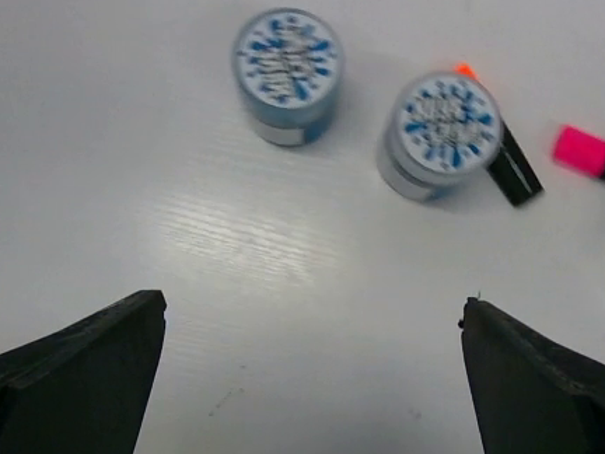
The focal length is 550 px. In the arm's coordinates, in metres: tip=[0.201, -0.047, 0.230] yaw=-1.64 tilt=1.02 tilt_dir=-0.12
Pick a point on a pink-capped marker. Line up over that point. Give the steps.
Pink-capped marker: at (579, 150)
Spot straight below the gripper: (296, 318)
Error right in the picture ~ 0.193 m
Error up in the picture ~ 0.115 m
Picture right, in the arm's axes = (cos(yaw), sin(yaw)) = (cos(-1.64), sin(-1.64)) = (-0.069, -0.998)
Picture up, in the arm's axes = (-sin(yaw), cos(yaw)) = (0.998, -0.069)
Move = error right * picture right + error up * picture up = 0.193 * (-0.069, -0.998) + 0.115 * (0.998, -0.069) = (0.101, -0.201) m
Target = tip + move = (0.201, -0.047) + (0.101, -0.201) = (0.302, -0.248) m
Distance to move = sqrt(0.101**2 + (-0.201)**2) = 0.225 m
Already lined up (within 0.02 m)? 0.225 >= 0.02, so no
